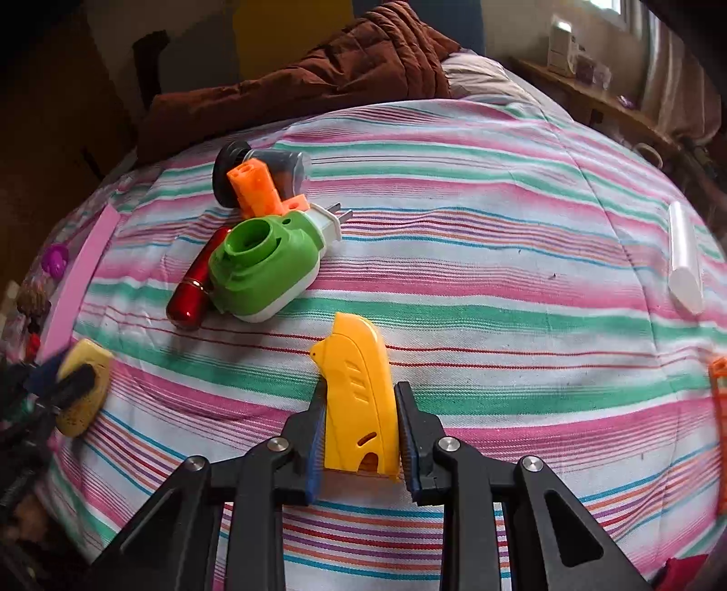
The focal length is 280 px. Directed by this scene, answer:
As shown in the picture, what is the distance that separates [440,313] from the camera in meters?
0.141

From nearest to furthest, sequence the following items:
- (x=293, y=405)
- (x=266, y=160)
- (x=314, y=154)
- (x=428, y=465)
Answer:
(x=428, y=465)
(x=293, y=405)
(x=266, y=160)
(x=314, y=154)

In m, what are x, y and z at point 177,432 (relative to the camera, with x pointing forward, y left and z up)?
(0.120, 0.101, -0.063)

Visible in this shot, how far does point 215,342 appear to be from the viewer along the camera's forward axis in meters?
0.147

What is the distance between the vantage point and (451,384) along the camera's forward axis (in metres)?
0.122

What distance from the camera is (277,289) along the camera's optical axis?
0.135 m

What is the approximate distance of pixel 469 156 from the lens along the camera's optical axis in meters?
0.212

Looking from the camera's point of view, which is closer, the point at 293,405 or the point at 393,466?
the point at 393,466

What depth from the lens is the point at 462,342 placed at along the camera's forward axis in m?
0.132

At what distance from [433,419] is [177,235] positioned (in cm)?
24.4

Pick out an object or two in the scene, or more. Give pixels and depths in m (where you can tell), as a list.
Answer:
- black-capped clear jar (288, 171)
- white tube (684, 253)
- red cylinder (194, 286): 0.142 m

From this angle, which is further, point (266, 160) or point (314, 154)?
point (314, 154)

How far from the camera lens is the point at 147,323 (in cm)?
15.9

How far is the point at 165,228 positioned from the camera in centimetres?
21.2

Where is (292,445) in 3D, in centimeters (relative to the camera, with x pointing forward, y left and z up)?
(7.8, 2.1, -3.9)

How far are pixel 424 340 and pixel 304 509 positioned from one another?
0.321ft

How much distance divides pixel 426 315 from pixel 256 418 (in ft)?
0.328

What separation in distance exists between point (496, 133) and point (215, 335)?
1.070ft
